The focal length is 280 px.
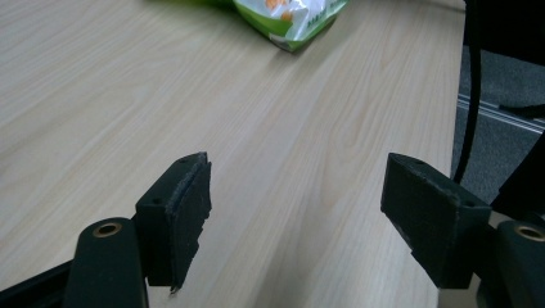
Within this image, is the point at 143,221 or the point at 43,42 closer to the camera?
the point at 143,221

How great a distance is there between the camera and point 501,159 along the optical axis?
3.075ft

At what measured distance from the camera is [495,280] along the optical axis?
6.3 cm

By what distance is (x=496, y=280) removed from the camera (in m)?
0.06

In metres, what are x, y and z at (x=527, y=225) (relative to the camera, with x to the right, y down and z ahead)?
(0.060, 0.017, 0.065)

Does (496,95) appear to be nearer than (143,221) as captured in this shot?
No

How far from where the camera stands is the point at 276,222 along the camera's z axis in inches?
6.39

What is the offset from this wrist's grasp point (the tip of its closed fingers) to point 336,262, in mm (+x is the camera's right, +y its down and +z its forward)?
(25, 51, 37)

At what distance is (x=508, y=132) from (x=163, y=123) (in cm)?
123.7

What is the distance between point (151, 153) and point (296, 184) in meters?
0.10

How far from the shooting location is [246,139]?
0.644 feet

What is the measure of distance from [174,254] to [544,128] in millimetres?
1412

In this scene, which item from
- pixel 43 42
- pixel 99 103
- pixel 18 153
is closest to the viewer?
pixel 18 153

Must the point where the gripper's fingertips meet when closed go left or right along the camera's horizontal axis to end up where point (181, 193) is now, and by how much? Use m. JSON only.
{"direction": "left", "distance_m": 0.034}

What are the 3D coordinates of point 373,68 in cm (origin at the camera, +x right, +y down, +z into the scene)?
(9.1, -7.7, 25.0)

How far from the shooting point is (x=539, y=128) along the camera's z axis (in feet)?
3.37

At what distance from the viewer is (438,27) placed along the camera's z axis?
0.30m

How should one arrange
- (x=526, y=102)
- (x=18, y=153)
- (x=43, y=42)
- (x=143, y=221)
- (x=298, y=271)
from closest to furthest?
(x=143, y=221), (x=298, y=271), (x=18, y=153), (x=43, y=42), (x=526, y=102)

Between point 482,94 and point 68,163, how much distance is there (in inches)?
54.07

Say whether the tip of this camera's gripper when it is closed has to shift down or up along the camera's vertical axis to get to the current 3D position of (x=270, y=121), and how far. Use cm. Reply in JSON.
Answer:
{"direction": "up", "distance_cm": 3.2}

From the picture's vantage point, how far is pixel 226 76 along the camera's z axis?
9.20 inches

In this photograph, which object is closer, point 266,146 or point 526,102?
point 266,146

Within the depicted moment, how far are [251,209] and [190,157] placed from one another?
0.08 m

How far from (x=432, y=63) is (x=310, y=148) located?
0.16 m

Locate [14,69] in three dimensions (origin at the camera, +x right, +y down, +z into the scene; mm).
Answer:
(-210, -69, 226)

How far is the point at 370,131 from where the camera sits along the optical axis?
0.21 meters

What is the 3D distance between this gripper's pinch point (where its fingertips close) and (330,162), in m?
0.08
